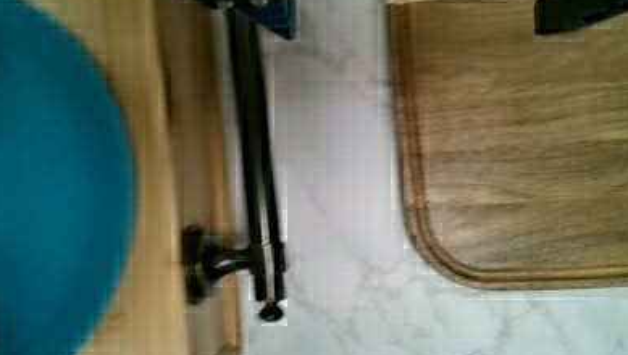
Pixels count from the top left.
farther item, the point at (x=7, y=267) vs the point at (x=501, y=265) - The point at (x=501, y=265)
the point at (x=357, y=81) camera distance - 0.398 meters
camera depth of the point at (x=607, y=205) - 0.364 meters
sensor-to-point at (x=312, y=183) distance - 0.400 meters
depth at the point at (x=73, y=341) - 0.258 meters
the point at (x=459, y=284) depth (from camera) - 0.387 meters
